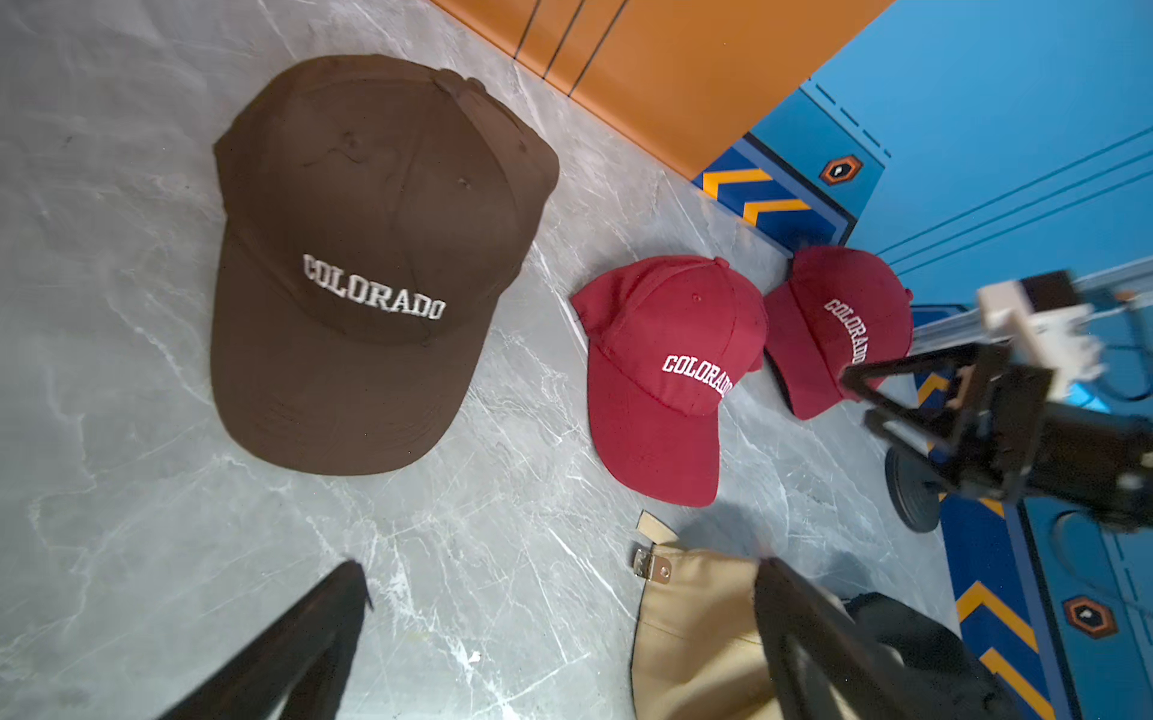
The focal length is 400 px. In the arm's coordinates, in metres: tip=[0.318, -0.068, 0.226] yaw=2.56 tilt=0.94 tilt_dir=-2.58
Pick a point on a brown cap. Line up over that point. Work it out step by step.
Brown cap: pixel (390, 181)
Where the gripper would land: (404, 538)
Offset right in the picture ~ -0.048 m
Offset up in the picture ~ 0.157 m
Picture right, in the arm's axes = (cos(yaw), sin(yaw)) = (cos(2.56), sin(2.56)) = (-0.836, 0.549)
Picture up, in the arm's axes = (-sin(yaw), cos(yaw)) = (-0.549, -0.836)
Move = offset right * picture right + offset up * picture up = -0.048 * (-0.836, 0.549) + 0.157 * (-0.549, -0.836) = (-0.046, -0.158) m
New position = tip + move = (0.318, -0.068) + (-0.046, -0.158) = (0.272, -0.226) m
Length of the move = sqrt((-0.046)**2 + (-0.158)**2) = 0.165 m
Lined up before the move (within 0.02 m)? 0.165 >= 0.02, so no
